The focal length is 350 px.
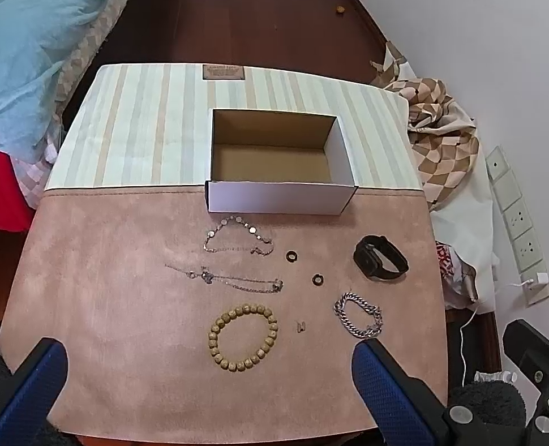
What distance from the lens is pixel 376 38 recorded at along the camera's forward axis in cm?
156.9

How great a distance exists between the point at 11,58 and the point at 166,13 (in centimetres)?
134.3

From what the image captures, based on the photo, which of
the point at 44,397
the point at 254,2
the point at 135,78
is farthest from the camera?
the point at 254,2

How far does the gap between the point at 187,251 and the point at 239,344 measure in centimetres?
12.8

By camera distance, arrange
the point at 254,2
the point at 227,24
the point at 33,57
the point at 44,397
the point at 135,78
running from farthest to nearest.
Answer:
the point at 254,2
the point at 227,24
the point at 135,78
the point at 33,57
the point at 44,397

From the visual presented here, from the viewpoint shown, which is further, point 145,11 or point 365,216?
point 145,11

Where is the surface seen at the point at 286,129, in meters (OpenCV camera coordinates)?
(0.020, -0.132, 0.481)

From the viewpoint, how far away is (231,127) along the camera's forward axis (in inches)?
18.43

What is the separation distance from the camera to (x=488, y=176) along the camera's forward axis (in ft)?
2.975

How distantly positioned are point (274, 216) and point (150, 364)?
0.784 feet

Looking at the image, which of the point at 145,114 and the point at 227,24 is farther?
the point at 227,24

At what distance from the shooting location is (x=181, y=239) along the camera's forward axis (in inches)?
16.42

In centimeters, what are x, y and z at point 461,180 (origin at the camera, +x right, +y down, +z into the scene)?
(53.2, -12.0, 87.4)

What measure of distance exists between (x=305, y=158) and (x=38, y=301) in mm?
415

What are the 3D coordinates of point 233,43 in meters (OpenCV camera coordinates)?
(-0.149, -0.786, 1.375)

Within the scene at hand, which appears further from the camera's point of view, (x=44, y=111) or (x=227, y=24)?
(x=227, y=24)

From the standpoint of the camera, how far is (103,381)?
0.317 metres

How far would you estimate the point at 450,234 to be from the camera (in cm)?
82.9

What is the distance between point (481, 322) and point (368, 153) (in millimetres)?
706

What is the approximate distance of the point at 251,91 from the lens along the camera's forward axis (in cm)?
56.7

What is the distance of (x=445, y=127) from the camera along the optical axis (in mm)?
892

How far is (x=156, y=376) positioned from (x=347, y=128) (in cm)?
46.7

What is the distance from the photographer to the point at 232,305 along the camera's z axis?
0.389 m
